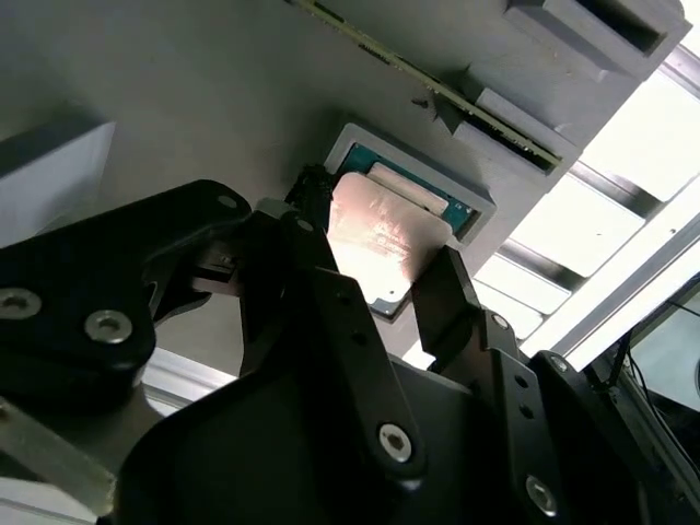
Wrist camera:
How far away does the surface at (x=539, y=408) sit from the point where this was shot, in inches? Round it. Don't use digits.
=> Four inches
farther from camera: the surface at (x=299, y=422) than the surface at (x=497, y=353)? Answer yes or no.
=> No
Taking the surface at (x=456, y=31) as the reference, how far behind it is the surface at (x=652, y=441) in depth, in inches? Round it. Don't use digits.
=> Thirty-four inches
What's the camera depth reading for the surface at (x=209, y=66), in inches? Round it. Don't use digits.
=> Five inches
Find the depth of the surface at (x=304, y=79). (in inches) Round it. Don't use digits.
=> Five inches
